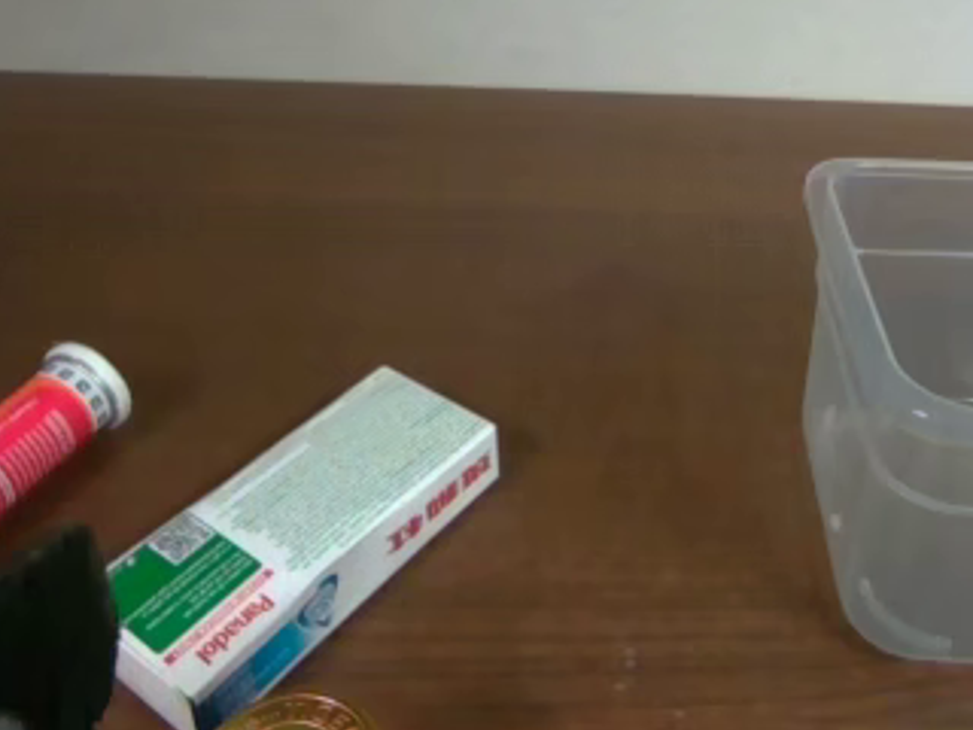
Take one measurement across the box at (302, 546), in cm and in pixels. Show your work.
Real span: about 5.4 cm
Edge pixels: (244, 468), (352, 612)
Apparent span = sqrt((352 - 244)^2 + (612 - 468)^2) = 180 px
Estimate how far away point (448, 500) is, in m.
0.313
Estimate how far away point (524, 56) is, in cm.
62.8
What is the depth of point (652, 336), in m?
0.414
